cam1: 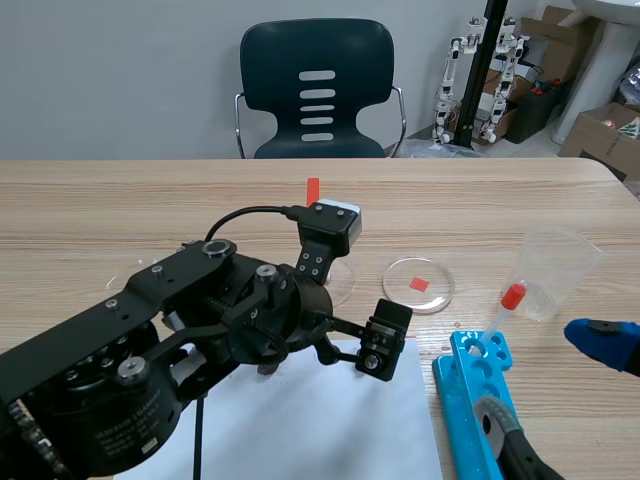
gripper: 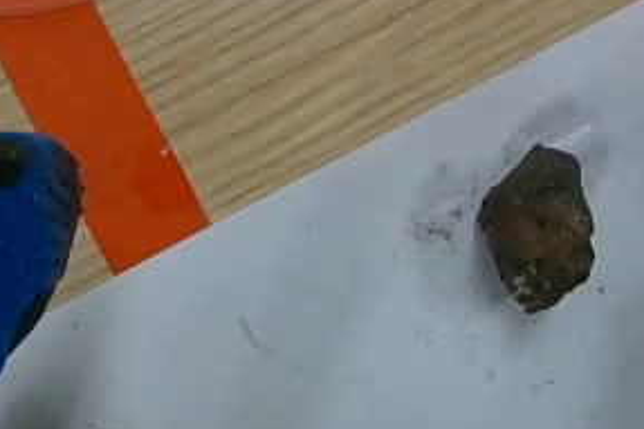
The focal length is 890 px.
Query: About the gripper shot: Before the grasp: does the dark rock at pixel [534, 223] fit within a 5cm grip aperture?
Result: Yes.
